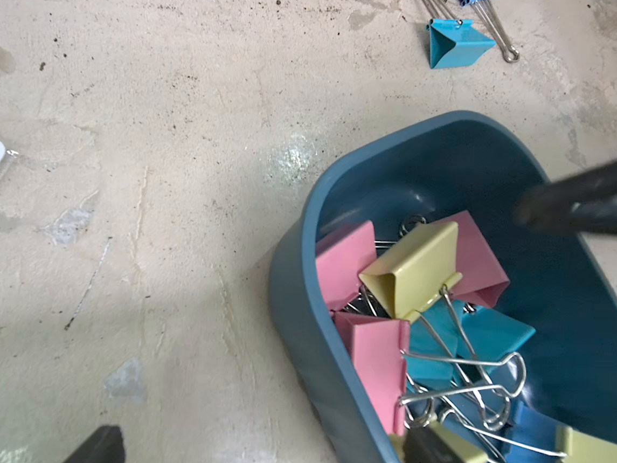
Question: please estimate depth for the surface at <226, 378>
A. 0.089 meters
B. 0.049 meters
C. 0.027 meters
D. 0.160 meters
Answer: D. 0.160 meters

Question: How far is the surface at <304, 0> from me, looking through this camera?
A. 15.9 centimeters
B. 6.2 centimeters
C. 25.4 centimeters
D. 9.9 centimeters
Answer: C. 25.4 centimeters

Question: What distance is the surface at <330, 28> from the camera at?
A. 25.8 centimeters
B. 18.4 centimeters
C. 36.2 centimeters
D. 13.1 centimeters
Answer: A. 25.8 centimeters

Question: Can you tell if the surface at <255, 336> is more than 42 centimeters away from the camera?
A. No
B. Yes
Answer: A. No

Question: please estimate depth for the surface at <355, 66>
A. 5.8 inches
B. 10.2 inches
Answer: B. 10.2 inches

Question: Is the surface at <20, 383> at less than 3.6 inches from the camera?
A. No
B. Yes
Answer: A. No

